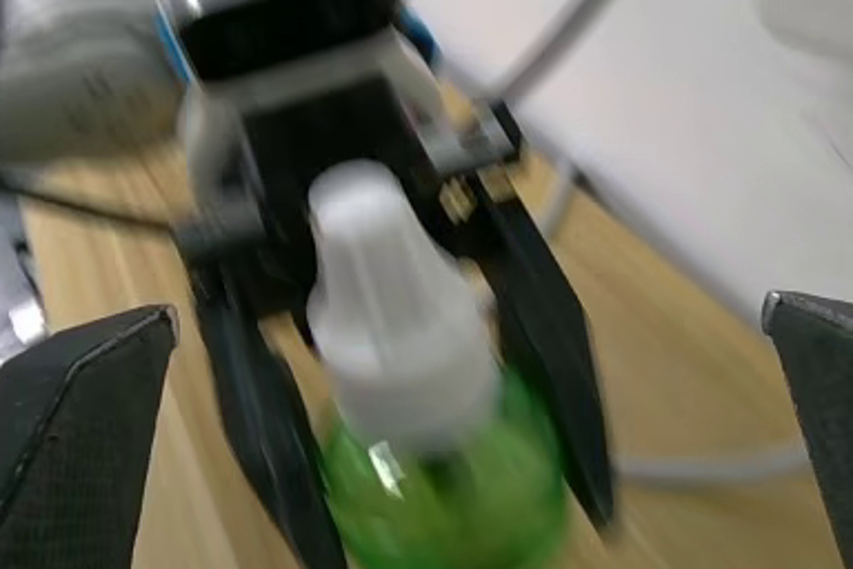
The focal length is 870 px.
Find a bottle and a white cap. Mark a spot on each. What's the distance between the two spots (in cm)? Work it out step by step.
Bottle: pixel (440, 470), depth ≈ 14.8 cm
White cap: pixel (396, 316), depth ≈ 13.5 cm
Offset in the image plane ≈ 2.8 cm
Depth offset = 14.8 - 13.5 = 1.3 cm
Total distance = √(offset in the image plane² + depth offset²) = √(2.8² + 1.3²) = 3.1 cm
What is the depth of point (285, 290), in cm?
18.2
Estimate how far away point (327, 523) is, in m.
0.158
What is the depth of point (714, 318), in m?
0.387
